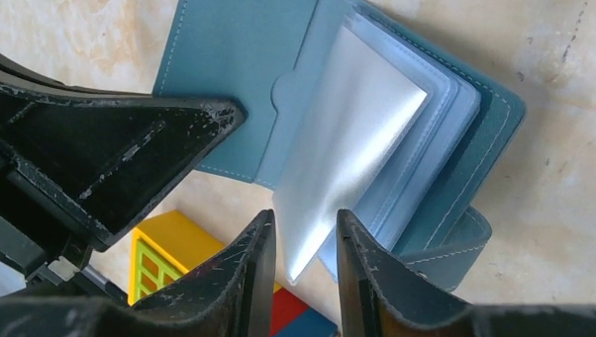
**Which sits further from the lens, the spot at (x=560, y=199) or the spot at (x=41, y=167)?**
the spot at (x=41, y=167)

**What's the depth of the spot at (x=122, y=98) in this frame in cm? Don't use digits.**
eighteen centimetres

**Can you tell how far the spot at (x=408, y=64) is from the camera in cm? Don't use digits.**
fourteen centimetres

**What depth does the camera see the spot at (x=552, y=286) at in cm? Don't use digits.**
fifteen centimetres

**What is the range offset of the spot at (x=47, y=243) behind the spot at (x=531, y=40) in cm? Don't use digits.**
three centimetres

